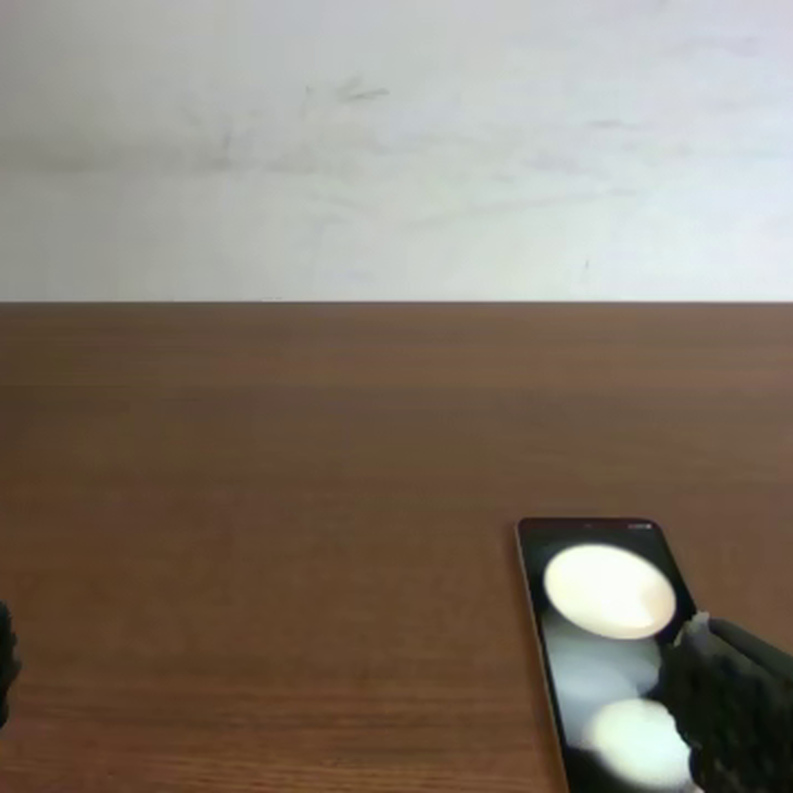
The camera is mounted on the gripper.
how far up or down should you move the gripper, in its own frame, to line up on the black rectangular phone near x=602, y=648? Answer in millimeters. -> down by 154
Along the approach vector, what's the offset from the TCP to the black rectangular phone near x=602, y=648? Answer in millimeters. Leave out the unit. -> 151
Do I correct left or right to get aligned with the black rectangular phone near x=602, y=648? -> right
